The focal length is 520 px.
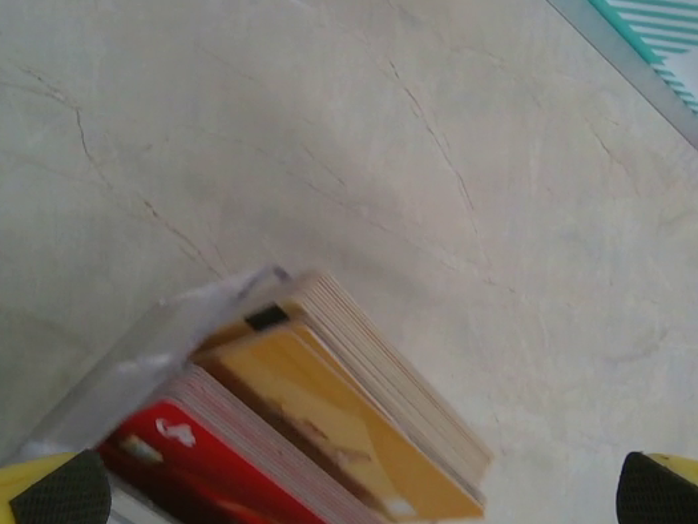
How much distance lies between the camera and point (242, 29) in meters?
0.194

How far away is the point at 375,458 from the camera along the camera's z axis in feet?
0.469

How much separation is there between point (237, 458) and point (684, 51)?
33.3 cm

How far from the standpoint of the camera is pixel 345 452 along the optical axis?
0.477 ft

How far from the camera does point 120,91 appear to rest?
0.175 m

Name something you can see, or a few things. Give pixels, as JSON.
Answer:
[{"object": "clear plastic rack", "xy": [153, 347]}]

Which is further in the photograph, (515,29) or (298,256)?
(515,29)

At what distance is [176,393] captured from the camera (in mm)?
124

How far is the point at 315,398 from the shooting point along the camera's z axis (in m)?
0.133

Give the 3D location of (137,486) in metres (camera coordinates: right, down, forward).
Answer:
(-0.061, 0.065, 0.148)

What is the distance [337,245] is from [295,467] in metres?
0.099

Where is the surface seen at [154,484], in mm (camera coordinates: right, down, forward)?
(-55, 64, 147)

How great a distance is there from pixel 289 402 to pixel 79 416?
66 mm

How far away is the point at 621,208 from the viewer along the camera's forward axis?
0.982ft

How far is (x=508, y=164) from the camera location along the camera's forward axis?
257 millimetres

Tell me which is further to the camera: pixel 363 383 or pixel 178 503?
pixel 178 503

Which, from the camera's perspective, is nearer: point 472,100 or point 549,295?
point 472,100

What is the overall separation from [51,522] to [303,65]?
17.5 centimetres
